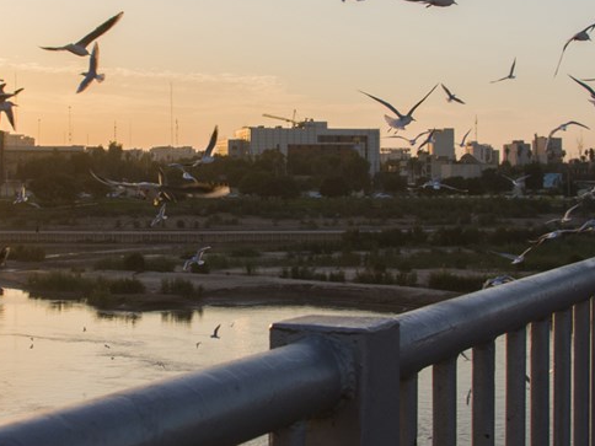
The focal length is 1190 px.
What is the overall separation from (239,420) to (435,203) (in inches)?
2996

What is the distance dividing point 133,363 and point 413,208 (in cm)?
5291

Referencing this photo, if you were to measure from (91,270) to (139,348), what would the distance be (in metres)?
14.0

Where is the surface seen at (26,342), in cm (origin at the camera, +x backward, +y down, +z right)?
(-1963, 197, -448)

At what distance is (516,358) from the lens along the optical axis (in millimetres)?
2204

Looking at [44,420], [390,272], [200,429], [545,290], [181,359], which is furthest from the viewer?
[390,272]

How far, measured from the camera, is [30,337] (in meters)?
20.3

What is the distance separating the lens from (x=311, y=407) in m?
1.36

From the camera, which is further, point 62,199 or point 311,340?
point 62,199

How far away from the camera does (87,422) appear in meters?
0.99

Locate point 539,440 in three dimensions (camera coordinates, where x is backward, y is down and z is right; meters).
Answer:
(-2.34, 0.42, 0.47)

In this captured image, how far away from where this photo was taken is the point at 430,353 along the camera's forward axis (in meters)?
1.72

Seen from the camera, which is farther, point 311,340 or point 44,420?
point 311,340

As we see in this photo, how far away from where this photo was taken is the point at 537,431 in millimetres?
2340

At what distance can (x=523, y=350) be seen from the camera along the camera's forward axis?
225 centimetres

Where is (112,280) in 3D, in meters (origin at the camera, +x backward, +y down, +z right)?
(-28.07, 1.36, -4.37)

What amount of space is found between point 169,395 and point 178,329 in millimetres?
20107

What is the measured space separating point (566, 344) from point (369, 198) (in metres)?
76.4

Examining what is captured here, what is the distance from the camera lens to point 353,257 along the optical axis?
37528 millimetres

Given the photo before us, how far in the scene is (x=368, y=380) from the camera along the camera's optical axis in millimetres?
1434

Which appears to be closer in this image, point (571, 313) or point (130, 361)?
point (571, 313)

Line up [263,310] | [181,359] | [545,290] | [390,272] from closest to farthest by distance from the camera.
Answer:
1. [545,290]
2. [181,359]
3. [263,310]
4. [390,272]

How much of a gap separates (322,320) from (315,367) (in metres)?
0.12
